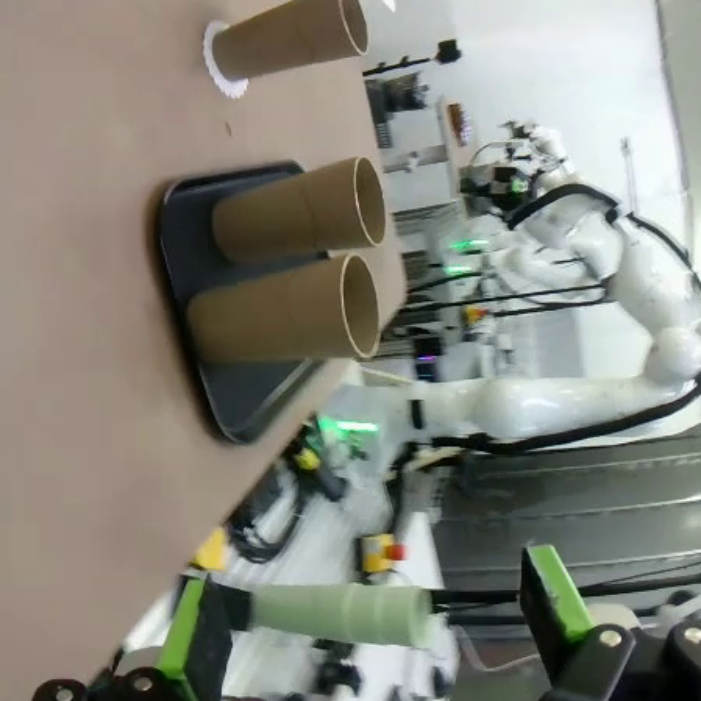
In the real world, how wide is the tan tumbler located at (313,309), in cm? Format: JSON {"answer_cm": 7}
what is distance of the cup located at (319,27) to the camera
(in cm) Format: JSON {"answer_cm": 49}
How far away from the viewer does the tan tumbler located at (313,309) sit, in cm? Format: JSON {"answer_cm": 42}
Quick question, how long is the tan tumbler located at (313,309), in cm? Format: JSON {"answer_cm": 16}
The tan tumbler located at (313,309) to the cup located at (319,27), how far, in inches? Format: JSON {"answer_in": 12}
